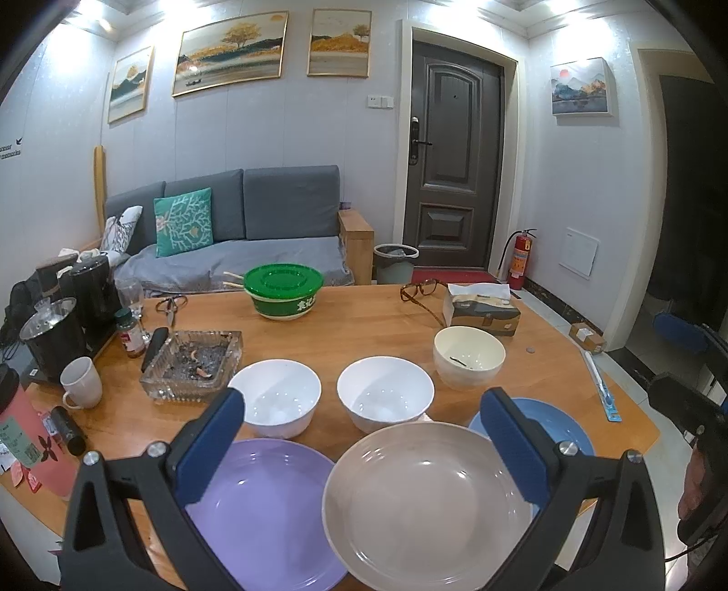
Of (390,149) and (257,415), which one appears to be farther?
(390,149)

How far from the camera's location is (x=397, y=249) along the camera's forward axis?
5.831 ft

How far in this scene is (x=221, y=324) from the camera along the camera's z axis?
0.551 meters

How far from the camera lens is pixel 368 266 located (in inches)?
47.41

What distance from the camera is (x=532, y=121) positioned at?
1.528m

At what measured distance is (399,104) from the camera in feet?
4.827

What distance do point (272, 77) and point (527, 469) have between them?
6.625ft

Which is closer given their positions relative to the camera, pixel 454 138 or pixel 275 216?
pixel 275 216

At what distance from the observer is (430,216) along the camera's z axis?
2.087m

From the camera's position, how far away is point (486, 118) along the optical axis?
1.730 meters

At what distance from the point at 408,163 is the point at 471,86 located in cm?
91.8

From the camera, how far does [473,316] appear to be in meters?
0.527

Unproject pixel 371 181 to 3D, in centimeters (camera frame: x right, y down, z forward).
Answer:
(5.3, -83.3, 170.2)

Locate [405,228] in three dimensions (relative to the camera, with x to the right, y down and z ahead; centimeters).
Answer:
(32.4, -61.8, 209.3)

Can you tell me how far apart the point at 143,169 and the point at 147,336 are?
1.747 metres

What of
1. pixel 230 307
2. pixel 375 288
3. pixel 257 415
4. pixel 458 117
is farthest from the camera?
pixel 458 117

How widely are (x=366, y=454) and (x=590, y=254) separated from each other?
1.869m

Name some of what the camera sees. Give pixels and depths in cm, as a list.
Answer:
- table (377, 328): 56.8 cm
- beige plate (422, 500): 22.3 cm
